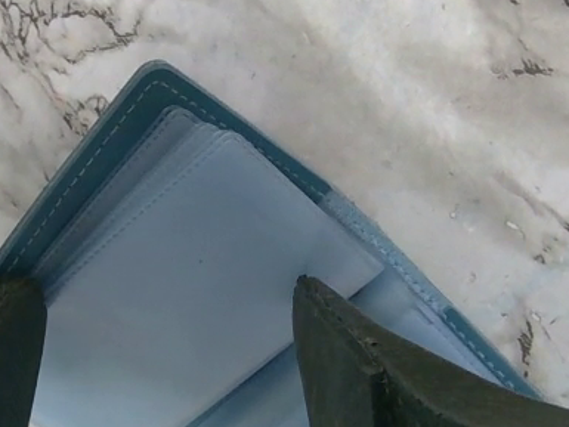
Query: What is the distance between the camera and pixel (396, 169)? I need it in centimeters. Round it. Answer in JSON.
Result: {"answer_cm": 17}
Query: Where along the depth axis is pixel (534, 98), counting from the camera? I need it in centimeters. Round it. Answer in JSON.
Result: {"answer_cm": 16}
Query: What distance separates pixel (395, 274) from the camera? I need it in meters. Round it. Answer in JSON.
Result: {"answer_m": 0.16}
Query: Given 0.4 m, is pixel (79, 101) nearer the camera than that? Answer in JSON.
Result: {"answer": true}
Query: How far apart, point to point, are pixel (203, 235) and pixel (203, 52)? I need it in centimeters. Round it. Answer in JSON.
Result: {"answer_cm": 6}
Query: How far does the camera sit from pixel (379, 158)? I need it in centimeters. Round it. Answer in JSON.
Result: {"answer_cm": 17}
